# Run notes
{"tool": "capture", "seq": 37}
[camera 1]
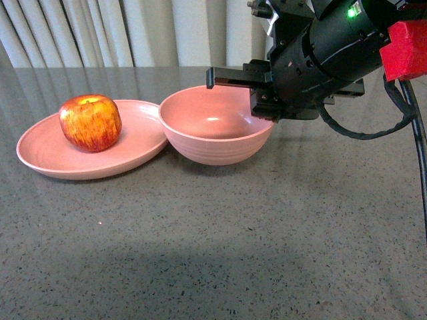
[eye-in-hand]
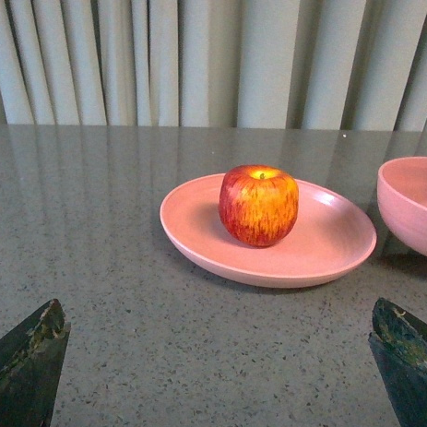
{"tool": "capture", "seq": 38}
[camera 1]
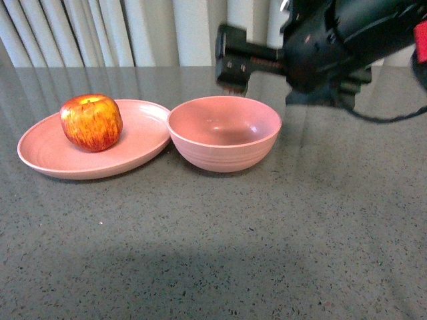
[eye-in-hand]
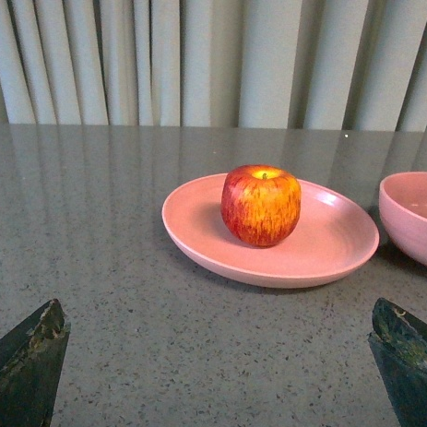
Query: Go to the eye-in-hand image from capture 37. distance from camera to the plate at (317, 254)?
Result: 329 millimeters or so.
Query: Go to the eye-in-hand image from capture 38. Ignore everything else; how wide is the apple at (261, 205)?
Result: Just about 68 millimeters.
